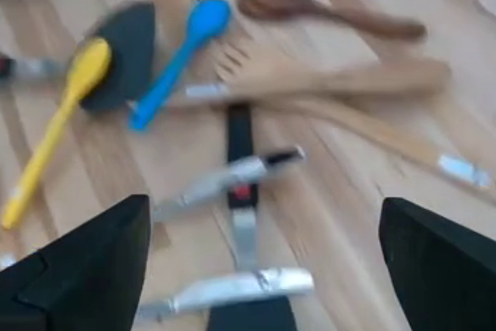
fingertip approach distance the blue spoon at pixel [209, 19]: 42.6 cm
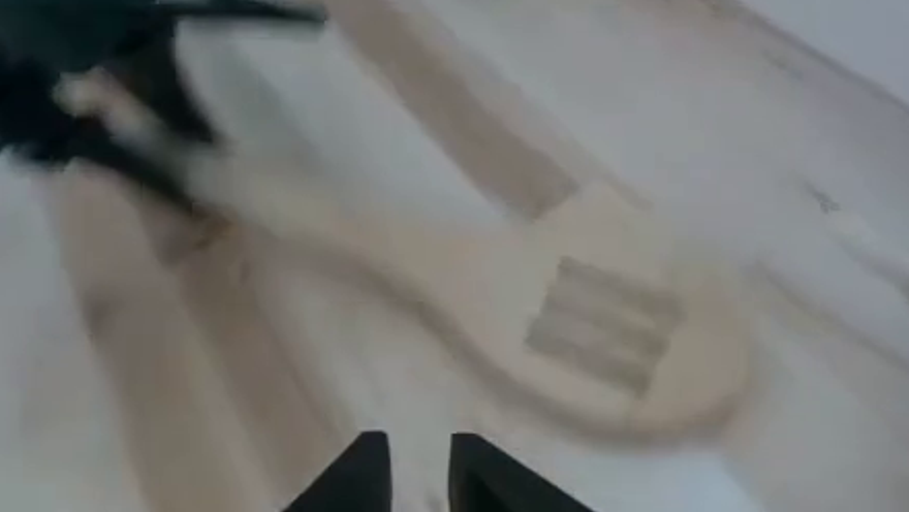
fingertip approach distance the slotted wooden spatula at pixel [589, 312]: 12.9 cm
